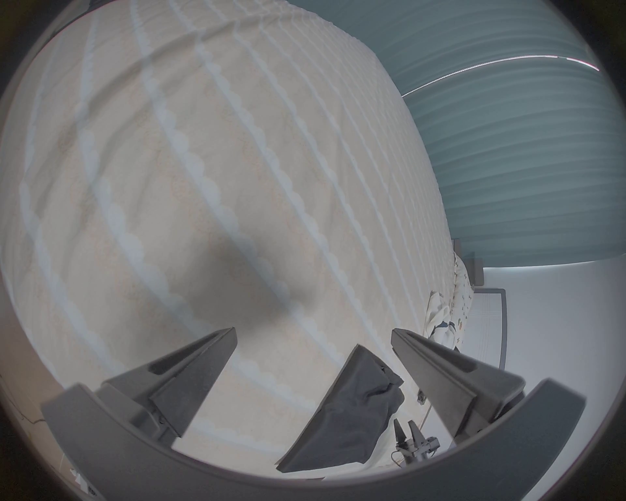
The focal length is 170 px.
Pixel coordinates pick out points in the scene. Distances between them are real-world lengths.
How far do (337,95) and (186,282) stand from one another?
0.39 m

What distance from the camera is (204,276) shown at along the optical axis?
0.398 feet

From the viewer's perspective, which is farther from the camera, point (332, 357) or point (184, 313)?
point (332, 357)

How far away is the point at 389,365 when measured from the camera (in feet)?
1.03

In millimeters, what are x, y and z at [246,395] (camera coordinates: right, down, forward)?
(-64, 144, 129)

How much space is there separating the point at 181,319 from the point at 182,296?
18mm

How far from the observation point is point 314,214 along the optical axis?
0.656 ft

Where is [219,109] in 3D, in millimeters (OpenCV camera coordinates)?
(-94, -144, 127)

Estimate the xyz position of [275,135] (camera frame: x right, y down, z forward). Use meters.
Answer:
(-0.041, -0.132, 0.169)

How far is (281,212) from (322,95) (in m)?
0.24

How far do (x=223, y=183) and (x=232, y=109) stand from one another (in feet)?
0.29

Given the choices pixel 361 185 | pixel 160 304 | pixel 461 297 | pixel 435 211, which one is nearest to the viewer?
pixel 160 304

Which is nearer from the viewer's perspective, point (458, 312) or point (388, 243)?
point (388, 243)

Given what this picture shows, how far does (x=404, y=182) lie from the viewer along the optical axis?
0.42 meters

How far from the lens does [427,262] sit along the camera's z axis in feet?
1.69

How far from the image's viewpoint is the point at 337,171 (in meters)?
0.23

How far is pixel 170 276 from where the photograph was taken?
4.09 inches

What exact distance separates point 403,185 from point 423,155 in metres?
0.55

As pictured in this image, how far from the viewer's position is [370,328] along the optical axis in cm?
26.6

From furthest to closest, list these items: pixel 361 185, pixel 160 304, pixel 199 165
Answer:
pixel 361 185, pixel 199 165, pixel 160 304

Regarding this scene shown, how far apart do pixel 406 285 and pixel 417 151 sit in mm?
638

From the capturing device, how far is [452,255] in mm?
1004

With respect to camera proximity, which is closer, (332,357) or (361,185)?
(332,357)
